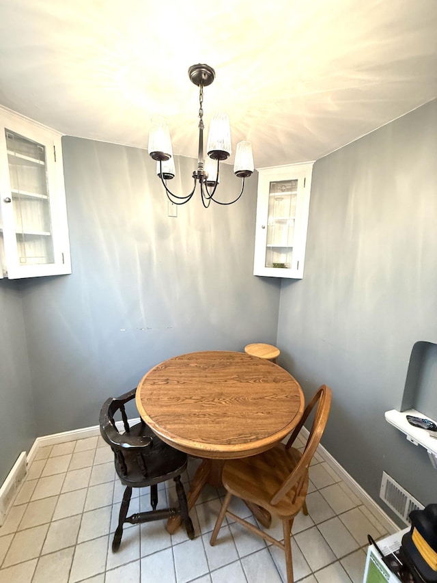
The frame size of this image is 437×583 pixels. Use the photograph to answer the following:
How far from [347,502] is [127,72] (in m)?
2.70

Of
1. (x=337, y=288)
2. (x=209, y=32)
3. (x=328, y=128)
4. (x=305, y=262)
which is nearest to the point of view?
(x=209, y=32)

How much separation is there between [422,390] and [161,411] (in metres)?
1.42

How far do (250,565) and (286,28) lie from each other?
2.35m

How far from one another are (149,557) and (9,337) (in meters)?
1.52

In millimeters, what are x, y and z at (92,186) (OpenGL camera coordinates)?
(-941, 785, -1676)

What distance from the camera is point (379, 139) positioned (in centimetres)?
134

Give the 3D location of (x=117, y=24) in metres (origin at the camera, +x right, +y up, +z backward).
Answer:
(-0.36, 0.94, -0.79)

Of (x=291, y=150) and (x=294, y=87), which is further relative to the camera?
(x=291, y=150)

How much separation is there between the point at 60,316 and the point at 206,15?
191 centimetres

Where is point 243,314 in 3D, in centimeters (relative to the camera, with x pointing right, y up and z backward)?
(25, -22, -223)

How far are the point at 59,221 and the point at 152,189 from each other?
0.71 metres

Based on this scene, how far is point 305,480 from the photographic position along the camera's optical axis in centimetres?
111

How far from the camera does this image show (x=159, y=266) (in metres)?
1.92

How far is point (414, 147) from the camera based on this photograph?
1.19 metres

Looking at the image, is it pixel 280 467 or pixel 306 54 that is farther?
pixel 280 467

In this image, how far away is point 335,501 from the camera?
1.47m

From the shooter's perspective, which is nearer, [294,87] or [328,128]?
[294,87]

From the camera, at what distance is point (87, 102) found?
1204mm

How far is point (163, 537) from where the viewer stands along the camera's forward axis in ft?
4.09

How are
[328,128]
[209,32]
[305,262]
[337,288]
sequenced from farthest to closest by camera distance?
[305,262], [337,288], [328,128], [209,32]

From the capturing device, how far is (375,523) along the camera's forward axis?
4.42 feet

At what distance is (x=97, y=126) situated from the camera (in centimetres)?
145
